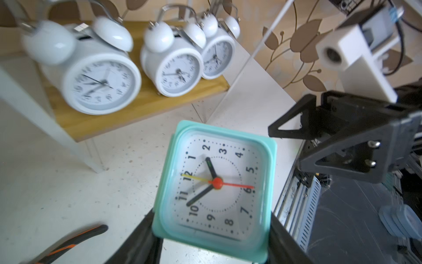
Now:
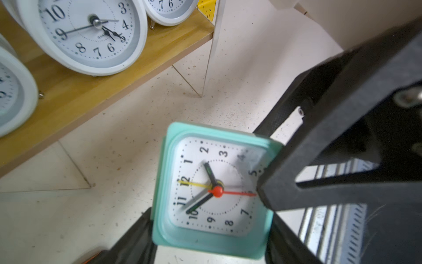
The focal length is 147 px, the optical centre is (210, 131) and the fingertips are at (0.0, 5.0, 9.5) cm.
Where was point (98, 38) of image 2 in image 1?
[174, 78]
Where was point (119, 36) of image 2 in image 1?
[183, 80]
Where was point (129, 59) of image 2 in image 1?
[183, 91]
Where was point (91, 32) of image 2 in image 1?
[174, 75]
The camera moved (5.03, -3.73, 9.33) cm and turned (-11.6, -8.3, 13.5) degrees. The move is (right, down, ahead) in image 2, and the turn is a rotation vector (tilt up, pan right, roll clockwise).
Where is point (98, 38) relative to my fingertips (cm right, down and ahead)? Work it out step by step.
In image 1: (174, 78)
Lens distortion: small
With the camera's turn undone = (174, 78) rotated by (11.6, 8.3, -13.5) degrees = (178, 52)
Parallax in x = 178 - 98 = 80 px
Pixels from centre = 178 - 210 = -32 px
Depth = (focal length · move right - pixels from centre · move ahead) / parallax = (147 · 5.03 - (-32) · 9.33) / 80 = (739.41 - (-298.56)) / 80 = 1037.97 / 80 = 13.0 cm
Right of the camera ≈ -9.9 cm
Down from the camera ≈ -7.8 cm
Offset = (right, down, depth) - fingertips = (-9.9, -7.8, 13.0) - (0.0, 5.0, 9.5) = (-9.9, -12.8, 3.5) cm
If I closed now, would that point be between the fingertips? no
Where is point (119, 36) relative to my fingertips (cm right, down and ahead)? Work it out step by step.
In image 1: (183, 80)
Lens distortion: small
With the camera's turn undone = (183, 80) rotated by (11.6, 8.3, -13.5) degrees = (187, 52)
Parallax in x = 187 - 119 = 68 px
Pixels from centre = 187 - 210 = -23 px
Depth = (focal length · move right - pixels from centre · move ahead) / parallax = (147 · 5.03 - (-23) · 9.33) / 68 = (739.41 - (-214.59)) / 68 = 954 / 68 = 14.0 cm
Right of the camera ≈ -8.7 cm
Down from the camera ≈ -8.5 cm
Offset = (right, down, depth) - fingertips = (-8.7, -8.5, 14.0) - (0.0, 5.0, 9.5) = (-8.7, -13.5, 4.5) cm
If I closed now, would that point be between the fingertips? no
